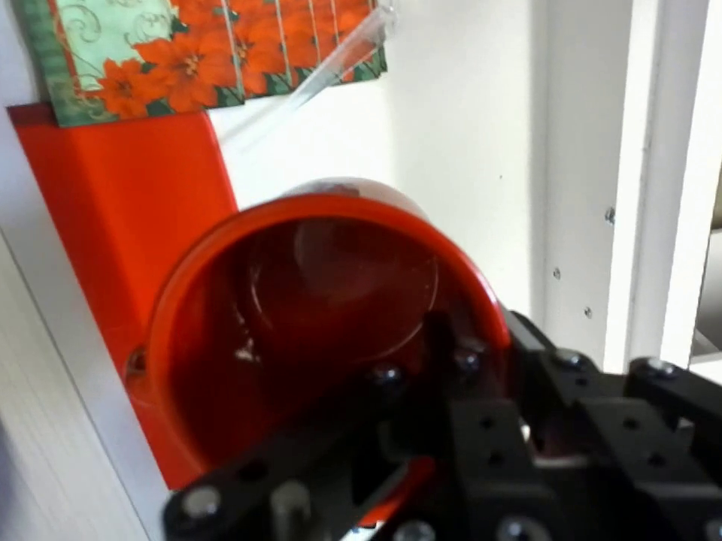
1. Going by depth from the camera, is the point at 235,500 the nearer one relative to the point at 134,311?
Yep.
2. Work out how far the point at 550,179 is from the camera's viewpoint. In centimetres, please.
40.4 centimetres.
3. depth of the point at 429,273
In centimetres, please.
20.1 centimetres.
4. need distance the point at 134,311 to the point at 550,179
In centimetres, please.
33.6 centimetres.
5. Checking: how far is the point at 294,204 from my camera right now, in centimetres?
13.1 centimetres.
6. Find the depth of the point at 370,175. In centimetres, please.
41.5 centimetres.
